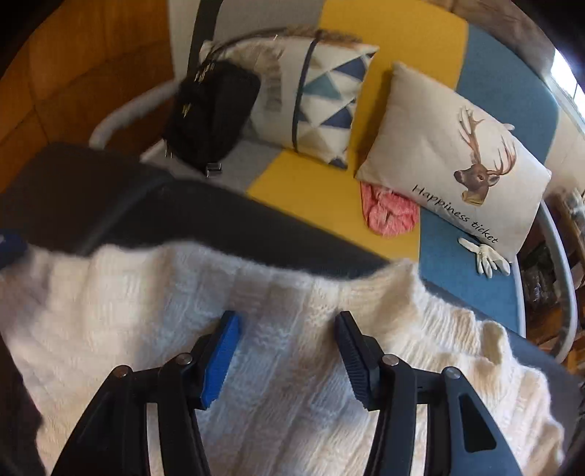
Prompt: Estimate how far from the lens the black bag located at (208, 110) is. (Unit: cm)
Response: About 40 cm

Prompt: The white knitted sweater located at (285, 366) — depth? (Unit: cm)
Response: About 10 cm

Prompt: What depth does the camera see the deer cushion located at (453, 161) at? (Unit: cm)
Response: About 34 cm

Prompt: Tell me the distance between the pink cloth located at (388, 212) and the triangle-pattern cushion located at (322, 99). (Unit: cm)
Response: About 28 cm

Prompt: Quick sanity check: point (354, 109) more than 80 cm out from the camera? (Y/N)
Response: N

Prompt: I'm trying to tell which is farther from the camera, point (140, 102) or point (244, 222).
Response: Point (140, 102)

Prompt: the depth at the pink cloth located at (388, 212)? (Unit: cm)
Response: About 44 cm

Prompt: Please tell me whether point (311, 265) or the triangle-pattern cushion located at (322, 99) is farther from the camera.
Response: The triangle-pattern cushion located at (322, 99)

